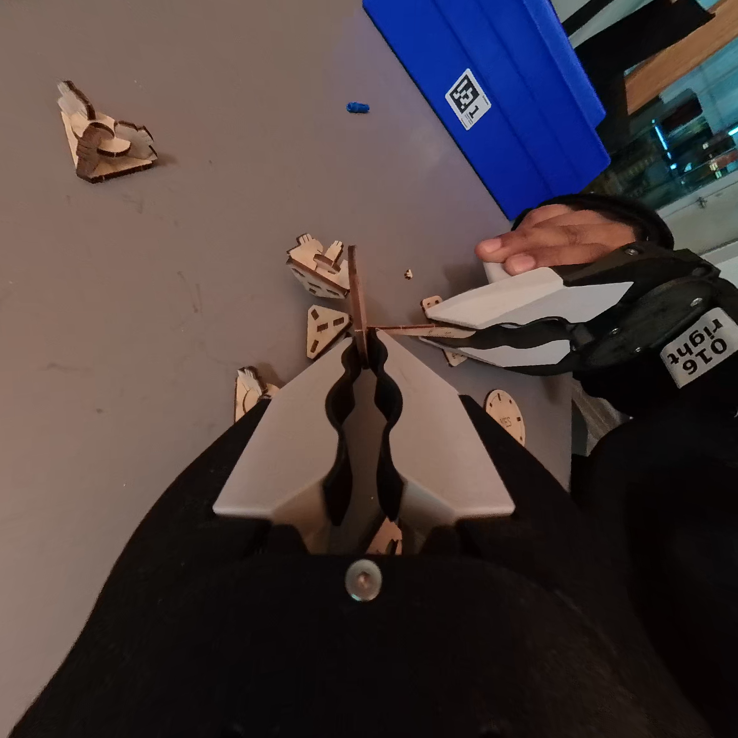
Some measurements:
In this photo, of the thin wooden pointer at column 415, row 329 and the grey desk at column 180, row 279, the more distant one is the thin wooden pointer.
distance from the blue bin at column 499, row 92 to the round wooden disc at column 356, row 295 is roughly 32.4 centimetres
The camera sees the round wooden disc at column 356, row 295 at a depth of 12.0 centimetres.
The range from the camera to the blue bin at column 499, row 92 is 29.7 centimetres.
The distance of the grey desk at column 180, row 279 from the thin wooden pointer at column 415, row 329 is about 11.0 centimetres.
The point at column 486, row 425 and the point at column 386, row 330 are 8.5 centimetres apart.
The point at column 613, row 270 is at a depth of 14.5 centimetres.
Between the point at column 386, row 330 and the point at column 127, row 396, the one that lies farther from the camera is the point at column 386, row 330.
